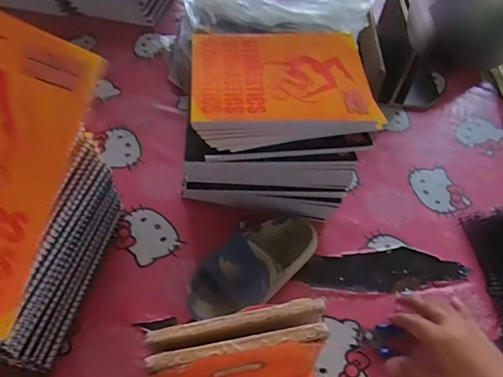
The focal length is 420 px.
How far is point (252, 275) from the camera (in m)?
0.445
